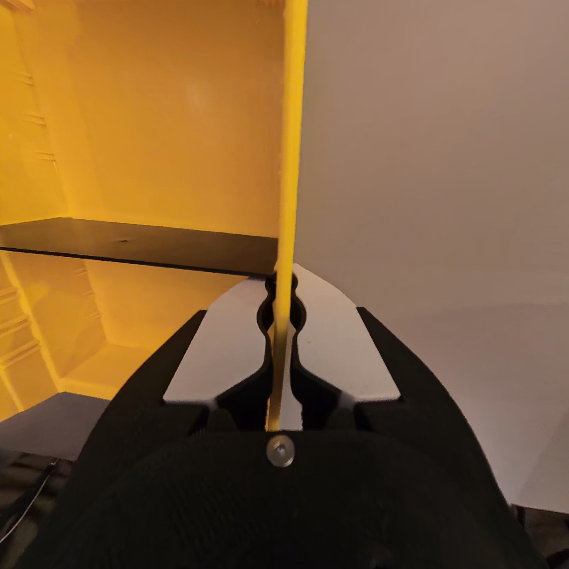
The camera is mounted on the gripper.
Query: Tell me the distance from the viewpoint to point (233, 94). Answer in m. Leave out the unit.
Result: 0.148
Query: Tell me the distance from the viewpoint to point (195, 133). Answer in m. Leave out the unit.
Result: 0.159
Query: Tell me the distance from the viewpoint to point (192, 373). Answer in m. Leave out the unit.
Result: 0.071
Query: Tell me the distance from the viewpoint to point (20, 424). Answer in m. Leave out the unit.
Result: 0.349
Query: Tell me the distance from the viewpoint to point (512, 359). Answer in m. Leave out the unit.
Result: 0.192
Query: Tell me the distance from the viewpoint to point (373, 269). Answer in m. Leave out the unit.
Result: 0.183
